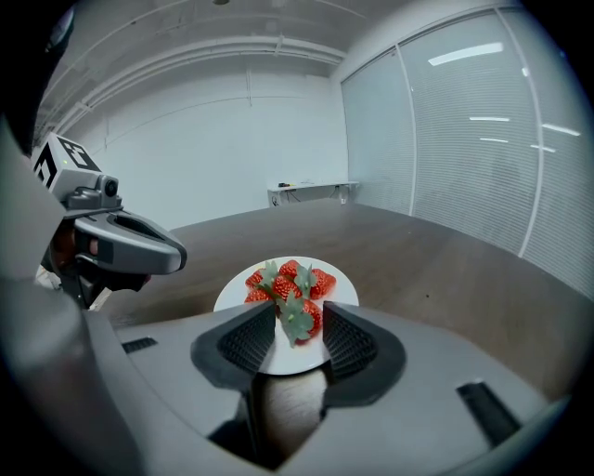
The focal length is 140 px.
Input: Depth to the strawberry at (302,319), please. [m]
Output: 0.10 meters
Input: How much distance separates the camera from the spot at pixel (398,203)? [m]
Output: 1.36 meters
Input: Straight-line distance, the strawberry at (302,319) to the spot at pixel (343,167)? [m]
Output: 2.39 meters
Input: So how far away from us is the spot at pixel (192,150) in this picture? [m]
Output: 1.55 meters
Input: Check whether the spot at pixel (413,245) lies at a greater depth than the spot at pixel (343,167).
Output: No
